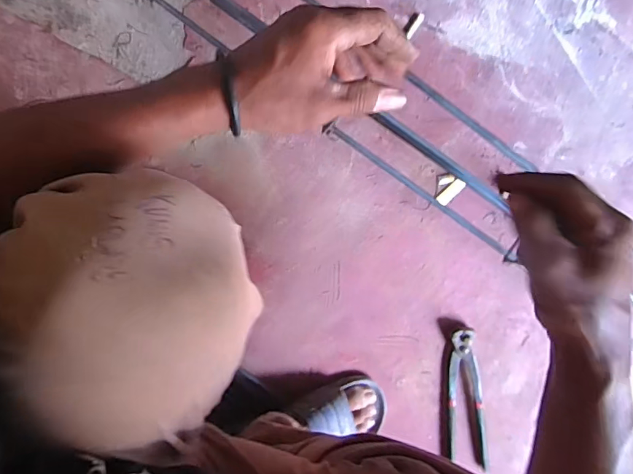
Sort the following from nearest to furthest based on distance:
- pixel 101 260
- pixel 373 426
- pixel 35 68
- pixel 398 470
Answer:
pixel 101 260 → pixel 398 470 → pixel 35 68 → pixel 373 426

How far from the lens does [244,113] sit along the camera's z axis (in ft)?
0.891

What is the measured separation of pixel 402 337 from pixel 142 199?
54.8 centimetres

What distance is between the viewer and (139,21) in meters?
0.547

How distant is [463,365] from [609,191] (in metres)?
0.315

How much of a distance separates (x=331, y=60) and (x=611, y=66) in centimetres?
53.2

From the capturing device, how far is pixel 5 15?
1.727ft

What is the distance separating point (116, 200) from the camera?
0.199 meters

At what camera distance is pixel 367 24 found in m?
0.272

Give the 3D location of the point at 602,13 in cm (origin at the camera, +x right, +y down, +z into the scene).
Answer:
(37.4, -29.5, 60.4)

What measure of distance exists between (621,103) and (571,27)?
0.409ft

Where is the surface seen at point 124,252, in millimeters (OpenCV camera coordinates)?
(-83, 6, 187)

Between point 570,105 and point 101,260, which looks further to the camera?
point 570,105

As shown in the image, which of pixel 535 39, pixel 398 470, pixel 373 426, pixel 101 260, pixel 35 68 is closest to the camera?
pixel 101 260

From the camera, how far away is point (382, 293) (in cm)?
67.6

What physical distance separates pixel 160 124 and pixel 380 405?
0.553 metres

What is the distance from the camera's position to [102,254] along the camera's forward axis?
184 millimetres

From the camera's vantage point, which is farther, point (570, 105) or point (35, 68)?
point (570, 105)

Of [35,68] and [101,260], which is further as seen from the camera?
[35,68]

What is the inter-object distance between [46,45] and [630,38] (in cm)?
77.2

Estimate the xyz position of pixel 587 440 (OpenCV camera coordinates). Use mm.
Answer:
(185, 139, 338)

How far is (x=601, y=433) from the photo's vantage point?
0.335 metres

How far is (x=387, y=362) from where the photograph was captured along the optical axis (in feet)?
2.249
